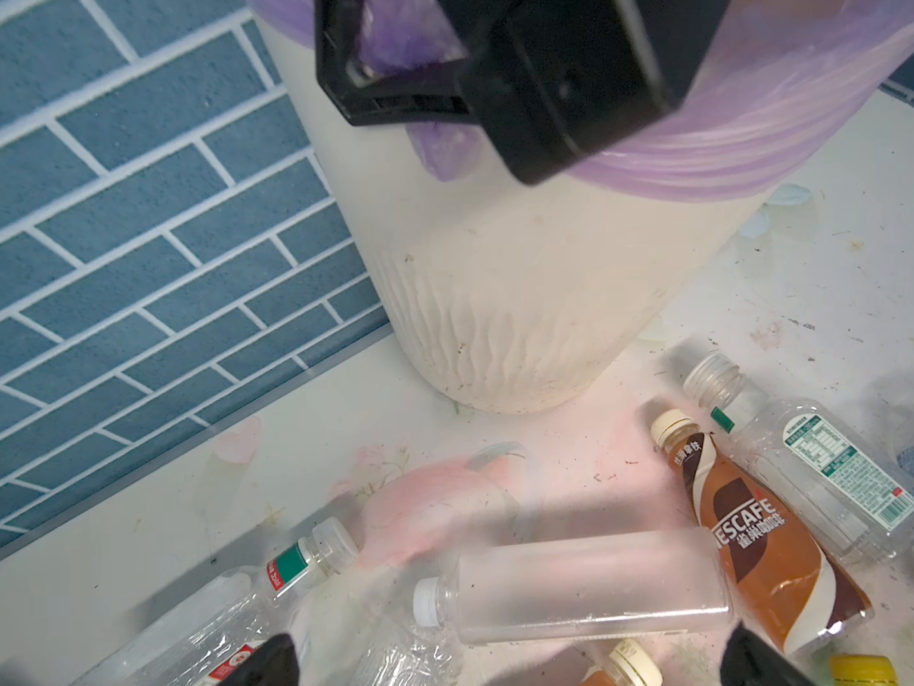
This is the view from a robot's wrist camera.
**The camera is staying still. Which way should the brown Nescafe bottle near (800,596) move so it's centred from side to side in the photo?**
left

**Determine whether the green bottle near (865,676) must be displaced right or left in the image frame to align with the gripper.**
left

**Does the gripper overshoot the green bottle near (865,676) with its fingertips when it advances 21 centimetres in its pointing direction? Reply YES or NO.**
YES

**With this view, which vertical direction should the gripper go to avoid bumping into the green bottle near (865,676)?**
up

